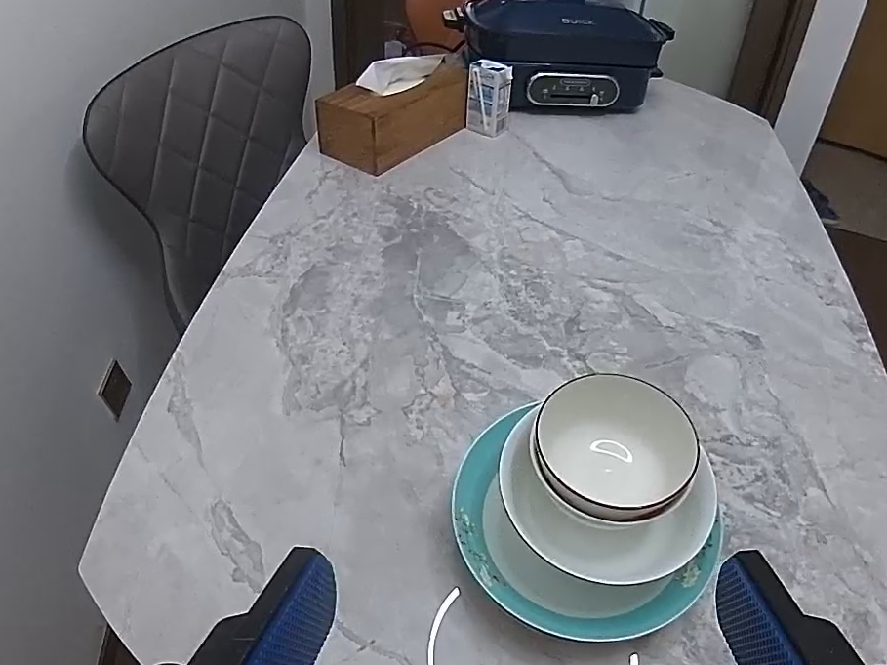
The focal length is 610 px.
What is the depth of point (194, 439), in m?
0.488
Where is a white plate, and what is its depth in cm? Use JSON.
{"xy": [599, 552], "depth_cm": 38.7}
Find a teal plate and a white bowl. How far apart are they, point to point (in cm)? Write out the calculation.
Teal plate: at (561, 604), depth: about 40.4 cm
White bowl: at (616, 446), depth: about 41.6 cm
Gap in the image plane: about 11.6 cm
Depth gap = 41.6 - 40.4 = 1.2 cm
Total distance = sqrt(gap in the image plane^2 + depth gap^2) = sqrt(11.6^2 + 1.2^2) = 11.7 cm
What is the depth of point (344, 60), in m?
1.746
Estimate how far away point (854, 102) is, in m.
2.598
